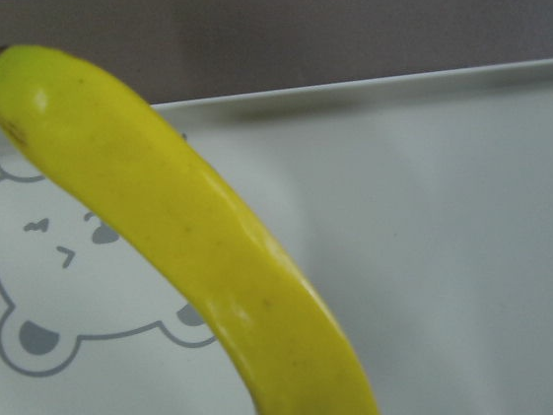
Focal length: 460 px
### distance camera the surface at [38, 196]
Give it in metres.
approx. 0.207 m

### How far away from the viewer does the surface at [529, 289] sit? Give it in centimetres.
approx. 22.6 cm

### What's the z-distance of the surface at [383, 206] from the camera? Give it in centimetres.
approx. 22.4 cm

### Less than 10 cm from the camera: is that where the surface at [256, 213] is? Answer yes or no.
no

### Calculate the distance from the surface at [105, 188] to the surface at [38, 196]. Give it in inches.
approx. 4.6 in

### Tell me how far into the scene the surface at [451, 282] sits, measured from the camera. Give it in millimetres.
approx. 222 mm

